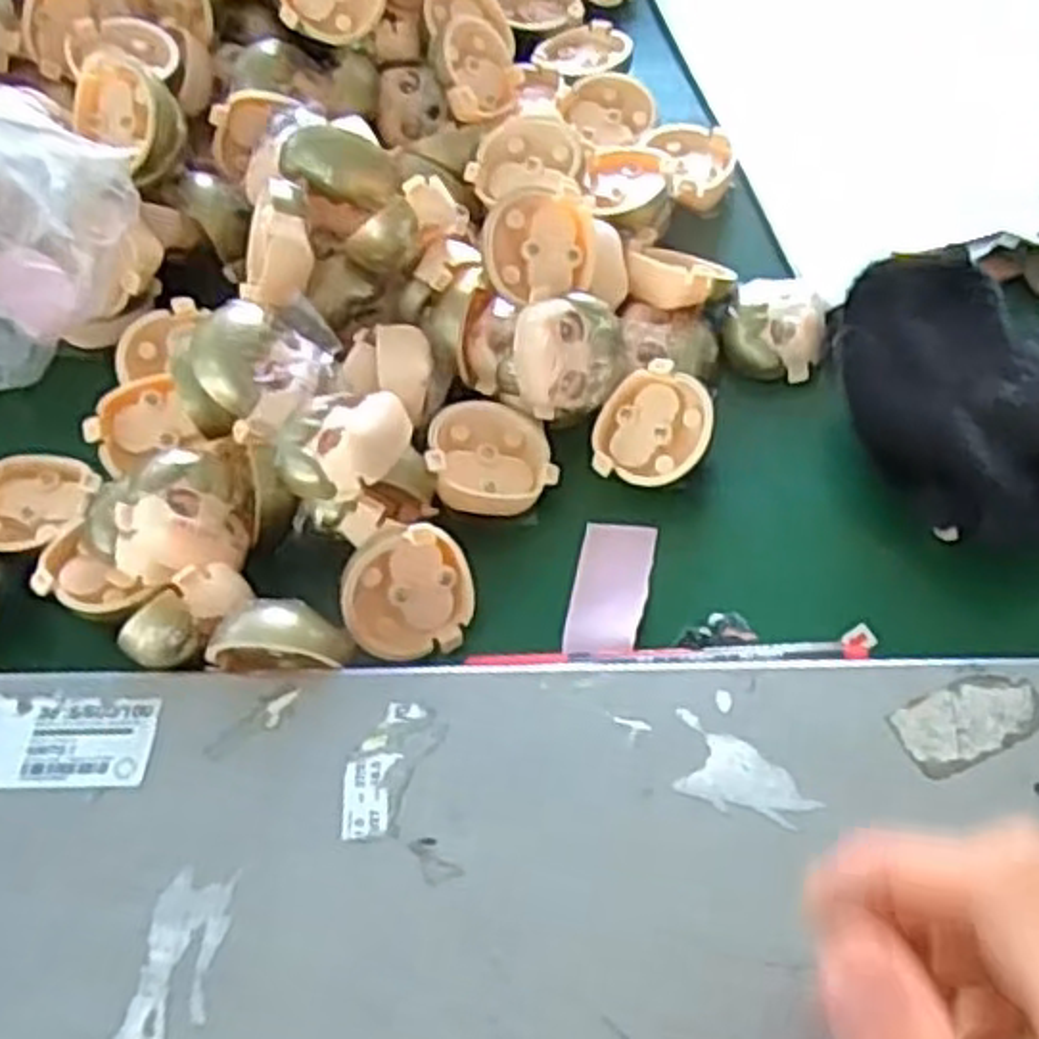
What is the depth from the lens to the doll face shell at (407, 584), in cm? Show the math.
Opposite edges: (407, 525), (407, 662)
Physical size parallel to the image plane ≈ 5.1 cm
Apparent size = 662 - 525 = 137 px
Focal length ≈ 1100 px
Depth = focal length * physical size / apparent size = 1100 * 5.1 / 137 = 40.9 cm
